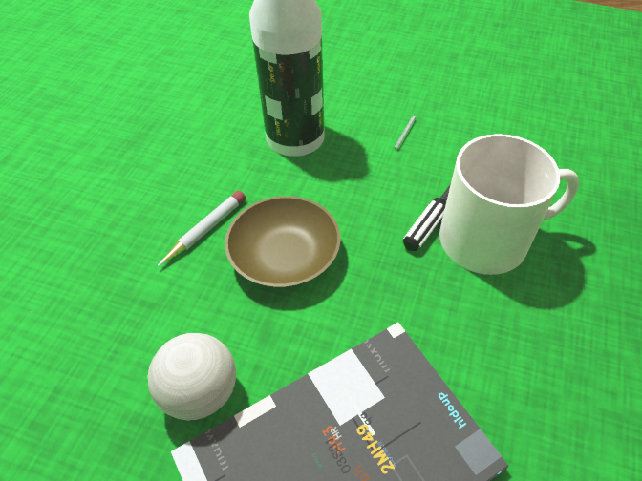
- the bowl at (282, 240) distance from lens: 0.551 m.
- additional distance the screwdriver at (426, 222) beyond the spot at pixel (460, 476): 0.140 m.
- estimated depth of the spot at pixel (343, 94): 0.701 m.
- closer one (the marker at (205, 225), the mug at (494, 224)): The mug.
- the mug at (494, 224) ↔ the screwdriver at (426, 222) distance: 0.088 m.
